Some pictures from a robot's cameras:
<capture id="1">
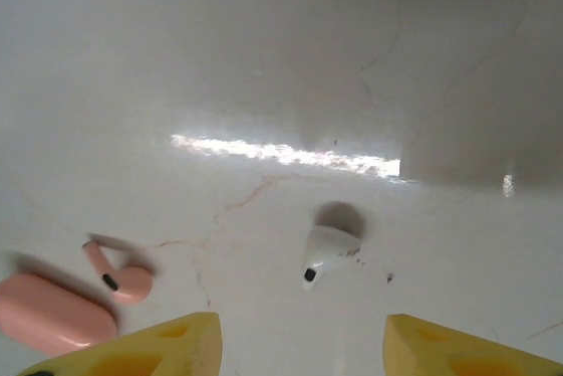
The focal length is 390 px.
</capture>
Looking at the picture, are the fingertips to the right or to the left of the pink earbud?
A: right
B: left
A
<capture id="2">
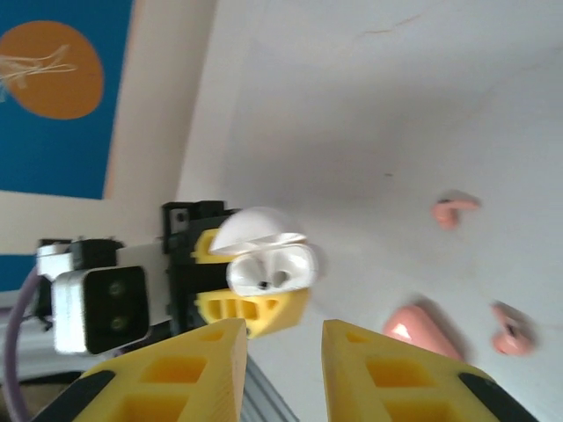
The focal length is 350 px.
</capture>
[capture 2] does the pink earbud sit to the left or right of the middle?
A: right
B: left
A
